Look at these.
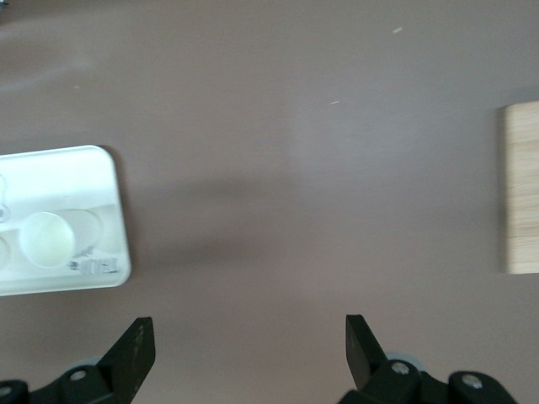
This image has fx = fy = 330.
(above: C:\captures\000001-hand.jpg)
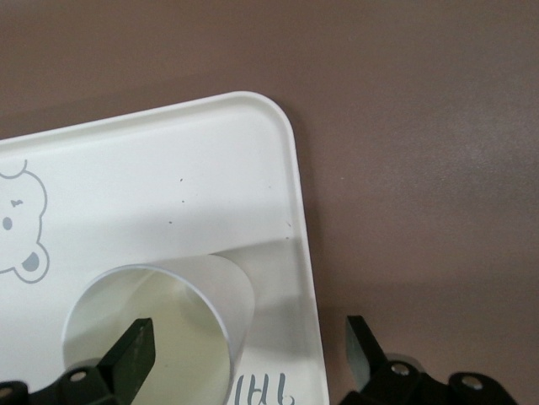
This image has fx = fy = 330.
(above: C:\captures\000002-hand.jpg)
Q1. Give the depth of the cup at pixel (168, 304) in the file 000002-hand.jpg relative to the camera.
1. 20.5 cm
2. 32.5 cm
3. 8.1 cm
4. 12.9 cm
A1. 1

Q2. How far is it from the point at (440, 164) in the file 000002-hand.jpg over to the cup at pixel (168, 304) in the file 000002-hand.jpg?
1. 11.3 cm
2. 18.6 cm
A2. 2

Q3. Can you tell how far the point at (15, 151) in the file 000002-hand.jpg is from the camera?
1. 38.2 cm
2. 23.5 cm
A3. 2

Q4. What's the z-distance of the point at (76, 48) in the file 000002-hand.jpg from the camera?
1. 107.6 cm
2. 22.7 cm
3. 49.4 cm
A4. 2

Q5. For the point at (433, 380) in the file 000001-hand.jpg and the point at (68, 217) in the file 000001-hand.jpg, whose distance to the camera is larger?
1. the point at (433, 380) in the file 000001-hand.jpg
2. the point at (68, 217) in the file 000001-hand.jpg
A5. 2

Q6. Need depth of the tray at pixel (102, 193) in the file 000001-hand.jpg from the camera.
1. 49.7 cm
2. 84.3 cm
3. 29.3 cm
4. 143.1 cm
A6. 1

